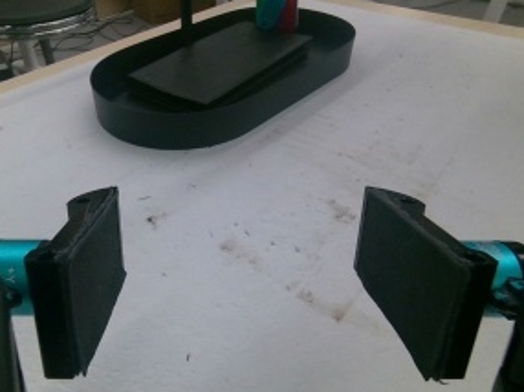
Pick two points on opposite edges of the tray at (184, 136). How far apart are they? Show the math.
Actual size ≈ 19.1 cm
Edges: (104, 59), (312, 91)
Apparent size = sqrt((312 - 104)^2 + (91 - 59)^2) = 210 px
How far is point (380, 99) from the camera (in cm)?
35.1
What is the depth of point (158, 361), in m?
0.176
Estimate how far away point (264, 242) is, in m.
0.228
